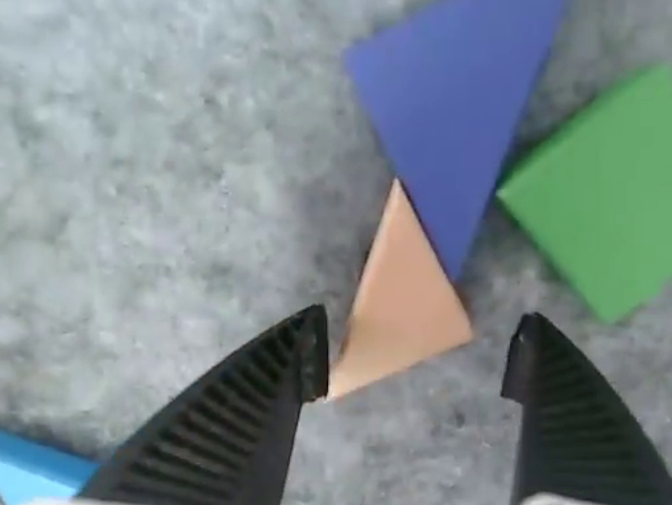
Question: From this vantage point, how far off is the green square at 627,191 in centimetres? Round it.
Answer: 11 cm

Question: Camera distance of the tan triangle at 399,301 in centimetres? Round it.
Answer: 12 cm

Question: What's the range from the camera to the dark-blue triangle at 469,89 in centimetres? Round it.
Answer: 11 cm

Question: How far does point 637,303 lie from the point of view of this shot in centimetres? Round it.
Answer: 11 cm

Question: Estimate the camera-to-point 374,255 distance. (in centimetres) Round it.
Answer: 12 cm

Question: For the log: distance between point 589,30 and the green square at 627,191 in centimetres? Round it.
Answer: 3 cm

